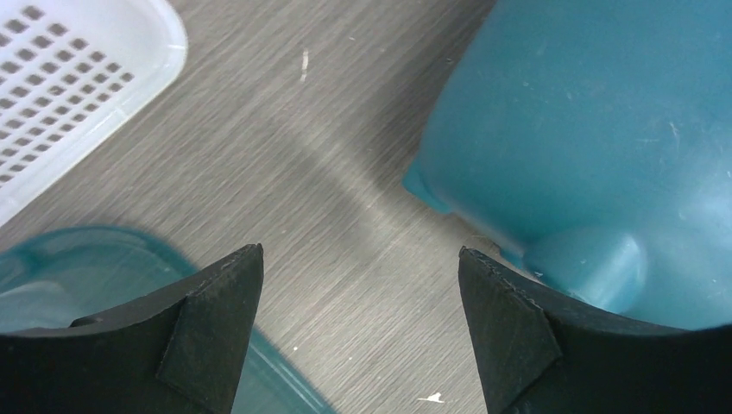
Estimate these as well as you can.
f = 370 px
How far away does the spot at pixel (260, 90) sit from the point where this was shot?
[1] 84.7 inches [2] 42.8 inches [3] 21.6 inches [4] 10.9 inches
Answer: 4
How far away does the spot at pixel (301, 291) sit from the point where this was shot?
[1] 11.6 inches [2] 5.1 inches [3] 3.4 inches [4] 7.7 inches
Answer: 1
How far away does the spot at pixel (291, 173) sit from the point where this was shot?
[1] 11.3 inches [2] 5.8 inches
Answer: 1
